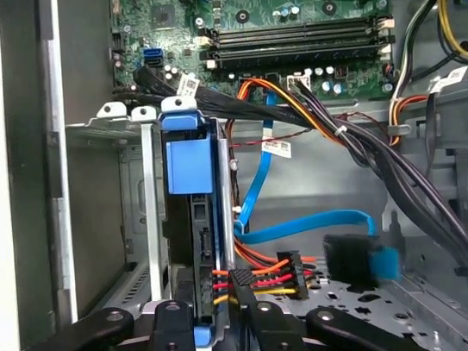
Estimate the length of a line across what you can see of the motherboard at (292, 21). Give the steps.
Real size ≈ 24.1 cm
Opposite edges: (111, 21), (392, 21)
Size in pixels = 392 − 111 = 281 px
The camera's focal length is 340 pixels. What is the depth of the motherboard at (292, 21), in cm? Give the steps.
Depth = focal length × real size / size in pixels = 340 × 24.1 / 281 = 29.2 cm
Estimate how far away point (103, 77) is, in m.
0.276
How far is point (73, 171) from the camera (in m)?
0.215
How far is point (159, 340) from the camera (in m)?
0.091
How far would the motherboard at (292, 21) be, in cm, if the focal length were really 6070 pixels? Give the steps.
Depth = focal length × real size / size in pixels = 6070 × 24.1 / 281 = 520.6 cm
